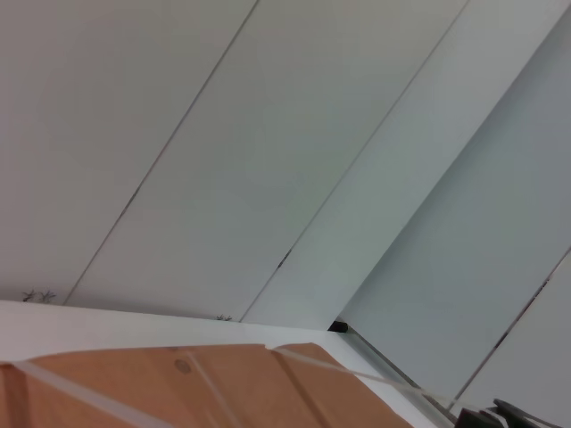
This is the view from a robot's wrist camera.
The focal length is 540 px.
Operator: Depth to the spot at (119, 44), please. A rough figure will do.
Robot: I'd say 52 cm.
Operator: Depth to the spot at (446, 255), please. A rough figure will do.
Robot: I'd say 113 cm.
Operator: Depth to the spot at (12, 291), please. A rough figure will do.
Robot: I'd say 59 cm.
